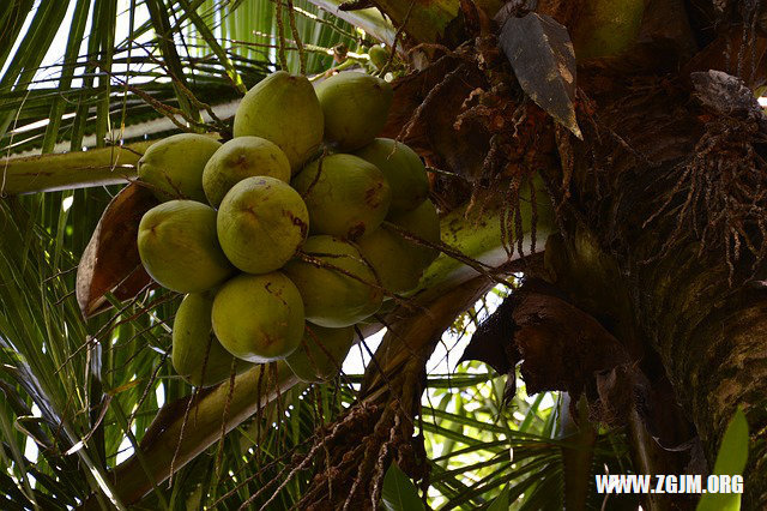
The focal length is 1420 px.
Kindly provide the distance between the green coconut @ column 283, row 115 and the spot at pixel column 219, row 259.
A. 34cm
B. 53cm
A.
how far away is the coconut bunch from the camera in this shot
A. 270cm
B. 525cm
A.
Is distance camera to the green coconut @ column 283, row 115 smaller than 200cm?
A. Yes
B. No
B.
